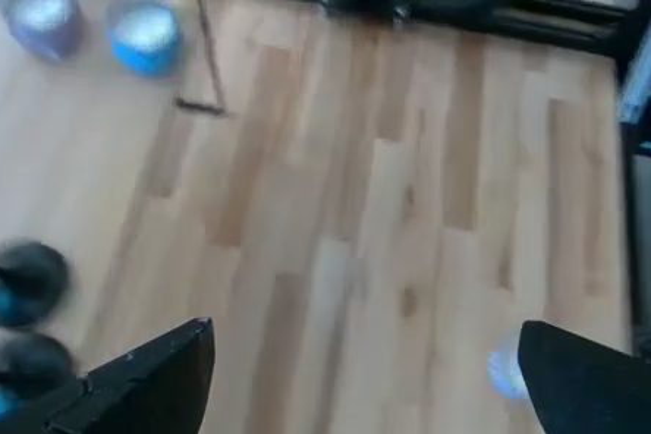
For the fingertips to be even with the black candle stick holder located at (21, 285), the arm must advance 21.8 cm.
To reach the black candle stick holder located at (21, 285), the hand has to go left.
